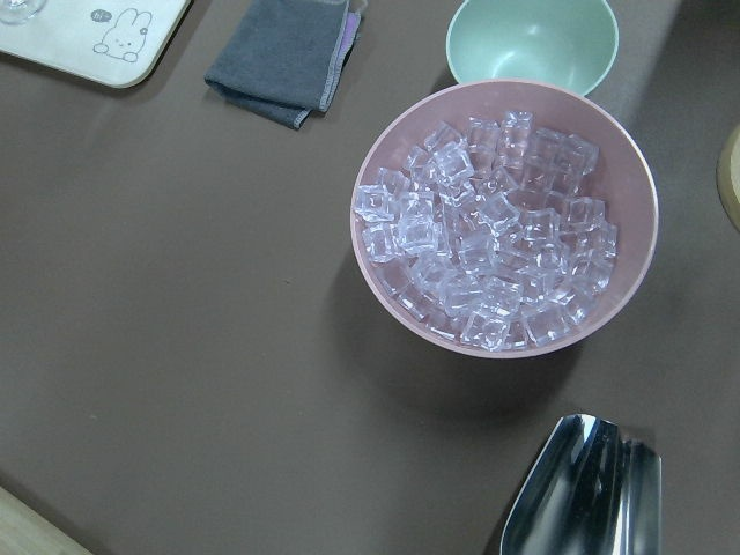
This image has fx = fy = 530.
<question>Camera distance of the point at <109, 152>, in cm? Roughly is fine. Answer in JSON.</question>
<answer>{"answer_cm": 54}</answer>
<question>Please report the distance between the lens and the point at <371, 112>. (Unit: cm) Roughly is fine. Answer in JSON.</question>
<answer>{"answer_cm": 50}</answer>
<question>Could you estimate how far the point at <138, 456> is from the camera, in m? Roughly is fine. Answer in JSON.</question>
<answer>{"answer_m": 0.45}</answer>
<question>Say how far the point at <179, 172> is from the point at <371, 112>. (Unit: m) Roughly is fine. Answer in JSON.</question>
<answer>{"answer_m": 0.19}</answer>
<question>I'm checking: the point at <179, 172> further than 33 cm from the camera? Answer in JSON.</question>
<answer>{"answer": true}</answer>
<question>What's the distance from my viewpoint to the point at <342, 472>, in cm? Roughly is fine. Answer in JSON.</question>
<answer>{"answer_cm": 42}</answer>
